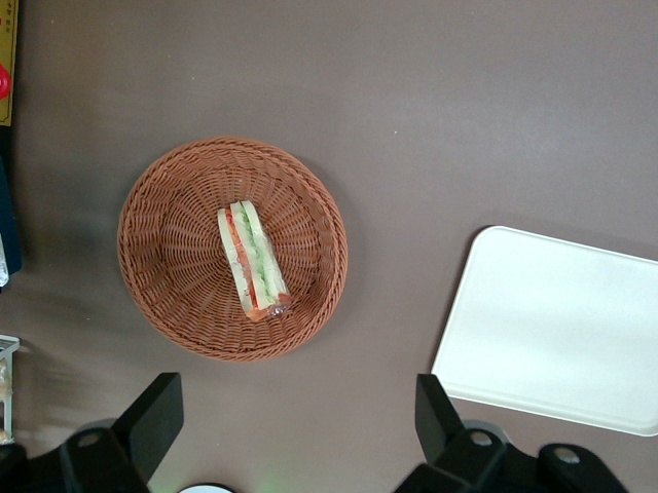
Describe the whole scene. Seen from above, a round brown wicker basket holding a wrapped sandwich sits on a plain gray surface, with a white rectangular tray to its right. Black gripper parts show along the bottom edge. A few partly visible objects, including something yellow with a red round part, are cut off at the left edge.
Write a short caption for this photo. A wrapped sandwich rests in a round woven basket on a gray surface, beside an empty white tray.
Right or left: which way to slide the gripper toward the point at (165, 257)? left
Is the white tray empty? Yes, there is nothing on the white tray.
